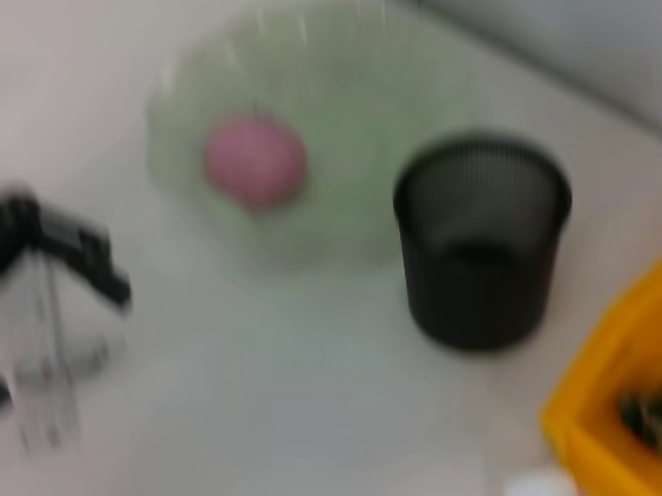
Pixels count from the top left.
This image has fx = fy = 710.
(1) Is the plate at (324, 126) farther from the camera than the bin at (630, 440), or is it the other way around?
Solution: The plate
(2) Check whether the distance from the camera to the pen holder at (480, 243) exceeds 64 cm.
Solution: No
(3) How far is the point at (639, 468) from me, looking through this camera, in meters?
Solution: 0.336 m
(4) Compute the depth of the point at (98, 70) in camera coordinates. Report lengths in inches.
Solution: 23.9 in
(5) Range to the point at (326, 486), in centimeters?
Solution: 36.4 cm
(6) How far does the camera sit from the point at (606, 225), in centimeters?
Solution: 43.3 cm
